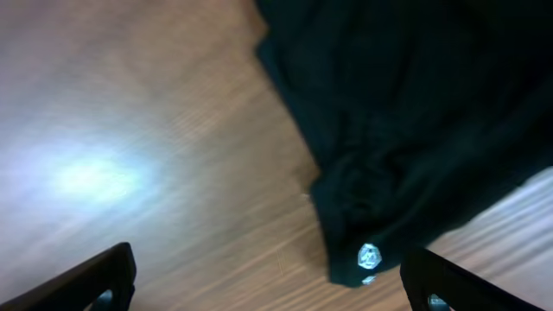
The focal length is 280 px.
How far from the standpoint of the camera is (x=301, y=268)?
265mm

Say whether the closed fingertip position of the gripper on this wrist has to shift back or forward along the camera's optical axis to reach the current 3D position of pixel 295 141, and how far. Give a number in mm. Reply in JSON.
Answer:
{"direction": "forward", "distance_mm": 142}

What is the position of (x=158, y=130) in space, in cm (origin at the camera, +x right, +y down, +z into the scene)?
(-10.0, -2.1, 24.2)

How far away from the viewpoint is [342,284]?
26.5 centimetres

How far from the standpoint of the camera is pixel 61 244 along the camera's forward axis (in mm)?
276

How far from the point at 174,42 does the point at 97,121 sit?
99 millimetres

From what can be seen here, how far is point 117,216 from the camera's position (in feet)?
0.868

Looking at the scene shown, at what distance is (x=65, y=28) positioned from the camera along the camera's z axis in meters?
0.227

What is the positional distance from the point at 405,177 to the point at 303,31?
14.5cm

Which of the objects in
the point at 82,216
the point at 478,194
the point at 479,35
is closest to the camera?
the point at 479,35

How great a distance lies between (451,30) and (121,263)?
24.9 centimetres

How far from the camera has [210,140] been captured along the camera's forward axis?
0.241 m

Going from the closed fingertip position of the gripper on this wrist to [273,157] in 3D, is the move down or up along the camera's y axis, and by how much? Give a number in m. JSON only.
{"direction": "up", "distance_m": 0.032}

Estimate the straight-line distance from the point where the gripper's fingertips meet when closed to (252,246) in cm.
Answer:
17.7

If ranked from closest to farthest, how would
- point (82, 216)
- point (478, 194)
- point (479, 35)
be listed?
1. point (479, 35)
2. point (478, 194)
3. point (82, 216)

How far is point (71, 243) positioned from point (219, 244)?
0.150m

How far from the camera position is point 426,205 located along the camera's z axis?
239 millimetres

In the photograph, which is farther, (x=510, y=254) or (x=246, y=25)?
(x=510, y=254)

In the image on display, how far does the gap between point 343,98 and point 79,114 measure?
22.7 cm

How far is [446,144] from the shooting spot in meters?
0.226

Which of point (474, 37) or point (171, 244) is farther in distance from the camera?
point (171, 244)

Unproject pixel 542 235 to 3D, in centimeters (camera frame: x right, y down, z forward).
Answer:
(23.6, 7.1, 24.4)

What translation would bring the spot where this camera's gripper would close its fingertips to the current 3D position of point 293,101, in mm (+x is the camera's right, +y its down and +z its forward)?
(16, -77, 131)

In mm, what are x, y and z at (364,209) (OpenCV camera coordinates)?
(79, 48, 245)

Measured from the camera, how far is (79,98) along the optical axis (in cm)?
24.0

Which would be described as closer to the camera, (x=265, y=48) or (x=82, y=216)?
(x=265, y=48)
